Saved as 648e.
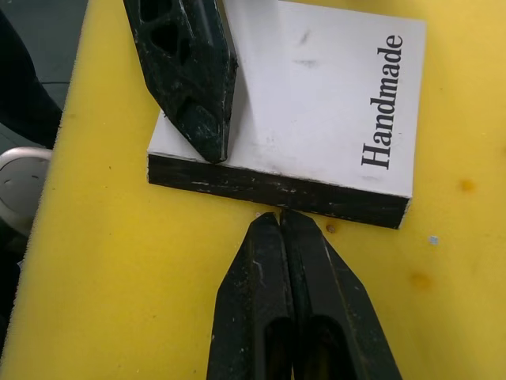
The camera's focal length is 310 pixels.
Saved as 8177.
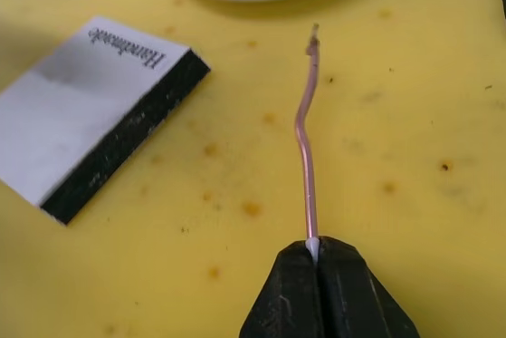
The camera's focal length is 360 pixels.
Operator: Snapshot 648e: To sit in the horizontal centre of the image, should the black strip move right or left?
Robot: left
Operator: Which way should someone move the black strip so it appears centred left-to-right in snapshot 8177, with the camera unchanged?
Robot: right
